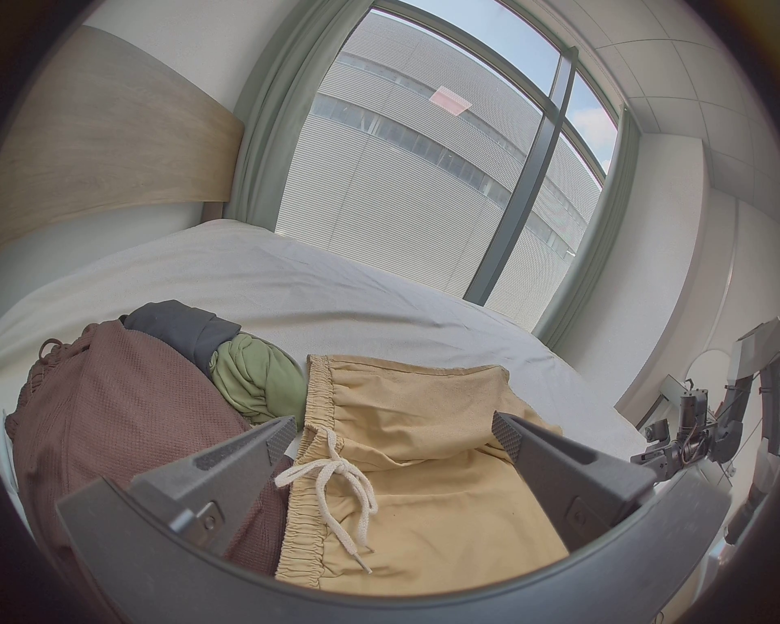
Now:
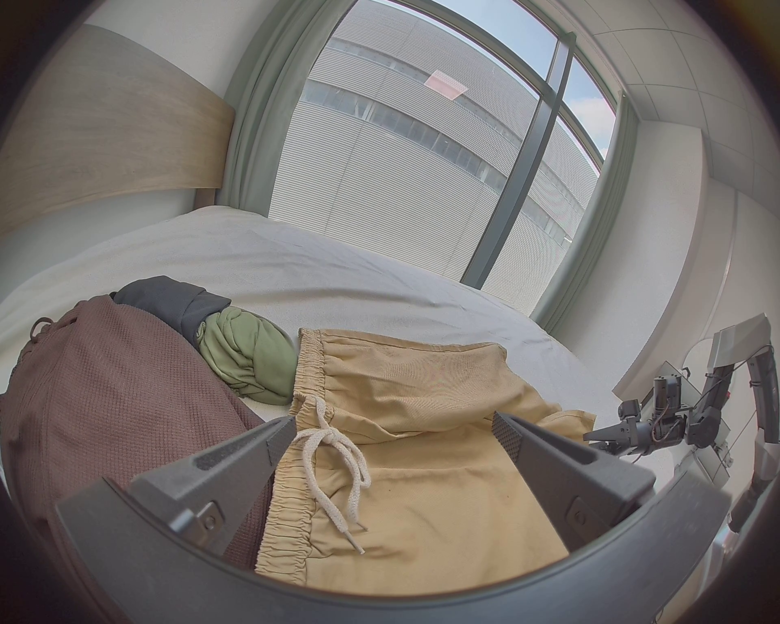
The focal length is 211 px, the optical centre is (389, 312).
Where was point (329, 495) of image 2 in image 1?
[339, 520]
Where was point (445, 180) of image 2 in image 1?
[450, 197]
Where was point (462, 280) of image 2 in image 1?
[465, 297]
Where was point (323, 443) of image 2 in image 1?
[334, 473]
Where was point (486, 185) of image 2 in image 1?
[489, 199]
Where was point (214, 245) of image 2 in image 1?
[222, 263]
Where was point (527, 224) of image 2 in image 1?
[530, 237]
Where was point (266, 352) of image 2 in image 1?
[277, 383]
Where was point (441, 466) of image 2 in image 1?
[443, 491]
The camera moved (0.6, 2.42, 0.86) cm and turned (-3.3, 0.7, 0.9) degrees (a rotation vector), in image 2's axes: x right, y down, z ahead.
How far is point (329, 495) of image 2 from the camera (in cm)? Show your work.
Same point in image 1: (339, 520)
Lens distortion: too large to triangulate
Depth ≈ 12.1 cm
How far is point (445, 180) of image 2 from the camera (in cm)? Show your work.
Same point in image 1: (450, 197)
Lens distortion: too large to triangulate
Depth ≈ 112.4 cm
